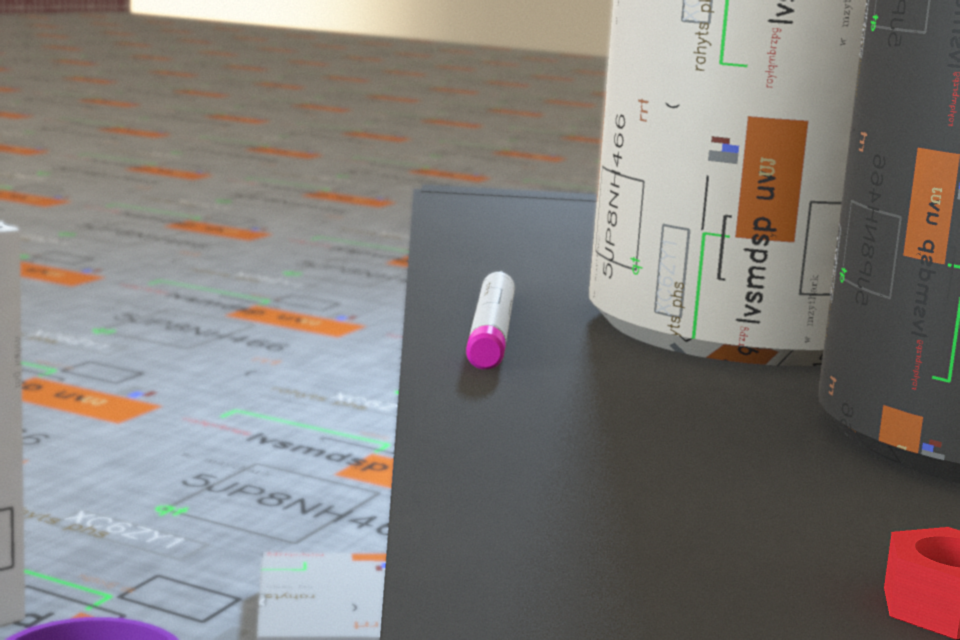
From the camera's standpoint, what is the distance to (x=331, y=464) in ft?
3.275

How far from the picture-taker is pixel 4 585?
0.738 meters

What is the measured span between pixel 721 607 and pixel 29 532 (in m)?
0.692

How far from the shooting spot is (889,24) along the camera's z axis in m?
0.298

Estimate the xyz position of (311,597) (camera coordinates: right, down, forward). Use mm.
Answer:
(-84, 138, 744)

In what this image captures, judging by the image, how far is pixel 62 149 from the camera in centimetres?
227.8

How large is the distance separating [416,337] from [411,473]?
10.2 centimetres

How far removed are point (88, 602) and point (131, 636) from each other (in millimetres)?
262

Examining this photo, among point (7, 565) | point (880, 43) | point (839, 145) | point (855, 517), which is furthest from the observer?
point (7, 565)

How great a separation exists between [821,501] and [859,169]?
71mm

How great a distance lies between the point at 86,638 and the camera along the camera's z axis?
0.527 m

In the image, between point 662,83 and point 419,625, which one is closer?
point 419,625

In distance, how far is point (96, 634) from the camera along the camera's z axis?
0.528 metres

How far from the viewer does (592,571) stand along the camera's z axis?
0.248 meters

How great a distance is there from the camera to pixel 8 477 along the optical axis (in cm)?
72.7

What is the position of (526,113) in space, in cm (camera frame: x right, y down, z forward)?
(9.9, -43.8, 317.3)

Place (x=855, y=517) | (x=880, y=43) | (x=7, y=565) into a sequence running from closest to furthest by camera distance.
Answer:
(x=855, y=517)
(x=880, y=43)
(x=7, y=565)

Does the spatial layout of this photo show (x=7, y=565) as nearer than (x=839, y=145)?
No

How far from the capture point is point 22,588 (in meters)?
0.746

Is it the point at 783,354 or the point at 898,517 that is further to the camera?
the point at 783,354

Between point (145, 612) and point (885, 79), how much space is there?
22.34 inches

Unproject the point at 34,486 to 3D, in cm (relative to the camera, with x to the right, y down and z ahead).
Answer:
(-27.6, 10.3, 92.7)

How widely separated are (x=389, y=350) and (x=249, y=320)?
0.150 meters
